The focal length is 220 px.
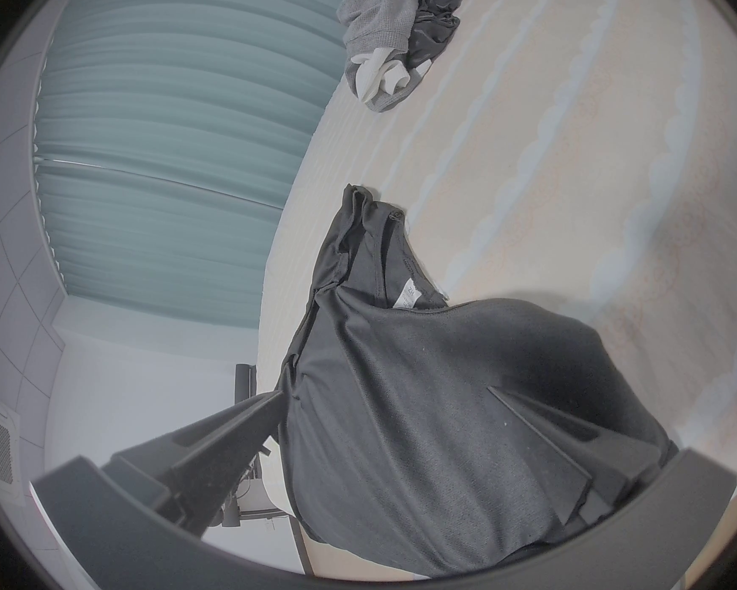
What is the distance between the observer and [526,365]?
85 millimetres

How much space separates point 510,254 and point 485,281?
22 mm

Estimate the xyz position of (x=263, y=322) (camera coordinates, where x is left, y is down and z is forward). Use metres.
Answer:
(0.541, 0.142, 1.072)

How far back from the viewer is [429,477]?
12.3 cm

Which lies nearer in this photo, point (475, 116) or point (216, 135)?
point (475, 116)

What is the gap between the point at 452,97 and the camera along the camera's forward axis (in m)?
0.159

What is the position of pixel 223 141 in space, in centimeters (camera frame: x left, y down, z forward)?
(95.2, -97.8, 107.5)

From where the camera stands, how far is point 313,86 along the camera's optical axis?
0.981 meters

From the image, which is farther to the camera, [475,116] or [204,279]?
[204,279]

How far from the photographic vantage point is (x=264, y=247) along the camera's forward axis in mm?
1780

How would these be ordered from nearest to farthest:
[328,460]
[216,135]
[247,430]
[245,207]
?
[247,430] → [328,460] → [216,135] → [245,207]

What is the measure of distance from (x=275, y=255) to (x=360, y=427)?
1048 mm

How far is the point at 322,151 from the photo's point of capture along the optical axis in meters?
0.610

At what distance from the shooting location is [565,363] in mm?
70

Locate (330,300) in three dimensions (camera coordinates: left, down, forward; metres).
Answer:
(0.051, 0.007, 0.287)

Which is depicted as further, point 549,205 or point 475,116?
point 475,116

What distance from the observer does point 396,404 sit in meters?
0.168

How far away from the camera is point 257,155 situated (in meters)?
1.221

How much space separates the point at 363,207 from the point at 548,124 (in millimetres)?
192

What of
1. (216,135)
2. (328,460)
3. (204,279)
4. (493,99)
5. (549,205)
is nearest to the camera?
(549,205)

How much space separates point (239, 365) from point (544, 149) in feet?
9.048

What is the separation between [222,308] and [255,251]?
883 millimetres

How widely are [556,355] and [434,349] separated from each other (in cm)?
7.7
